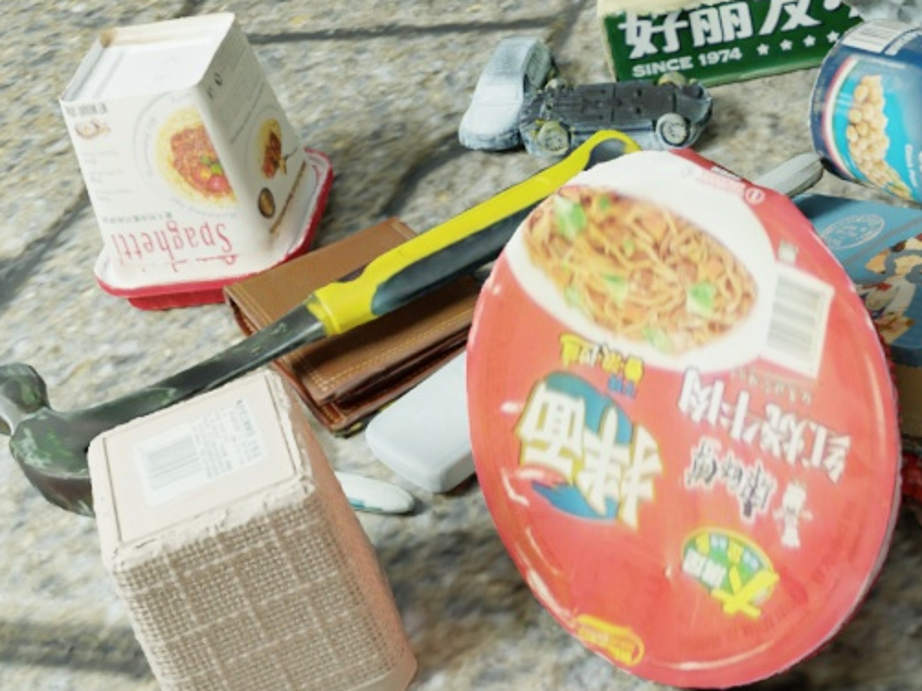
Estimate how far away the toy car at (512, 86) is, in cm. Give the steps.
Edges: (535, 37), (481, 150)
Actual span ≈ 7.1 cm
Span in the image = √((535 - 481)² + (150 - 37)²) = 125 px
Focal length ≈ 1690 px
Depth = focal length · actual span / span in the image = 1690 · 7.1 / 125 = 96.0 cm
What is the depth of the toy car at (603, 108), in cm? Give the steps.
Edges: (520, 120), (711, 114)
Actual span ≈ 10.4 cm
Span in the image = √((711 - 520)² + (120 - 114)²) = 191 px
Depth = focal length · actual span / span in the image = 1690 · 10.4 / 191 = 92.0 cm
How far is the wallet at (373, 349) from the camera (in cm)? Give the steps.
Edges: (312, 413), (478, 279)
Actual span ≈ 10.4 cm
Span in the image = √((478 - 312)² + (413 - 279)²) = 213 px
Depth = focal length · actual span / span in the image = 1690 · 10.4 / 213 = 82.5 cm
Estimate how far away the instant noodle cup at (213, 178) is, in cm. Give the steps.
Edges: (195, 16), (195, 306)
Actual span ≈ 15.1 cm
Span in the image = 306 - 16 = 290 px
Depth = focal length · actual span / span in the image = 1690 · 15.1 / 290 = 88.0 cm
